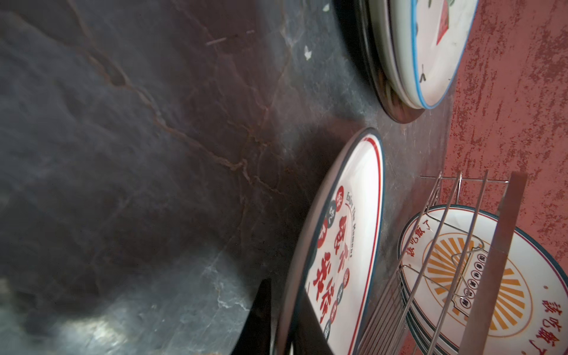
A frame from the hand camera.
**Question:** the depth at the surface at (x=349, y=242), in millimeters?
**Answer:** 191

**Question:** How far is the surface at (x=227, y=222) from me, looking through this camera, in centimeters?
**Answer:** 10.5

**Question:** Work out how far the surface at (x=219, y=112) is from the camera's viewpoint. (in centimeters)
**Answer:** 9.0

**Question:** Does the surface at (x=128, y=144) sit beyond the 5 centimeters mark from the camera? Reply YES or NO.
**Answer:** YES

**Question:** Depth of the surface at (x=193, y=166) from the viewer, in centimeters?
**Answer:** 8.7

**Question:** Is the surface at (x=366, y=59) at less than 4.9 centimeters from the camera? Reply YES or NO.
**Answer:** NO

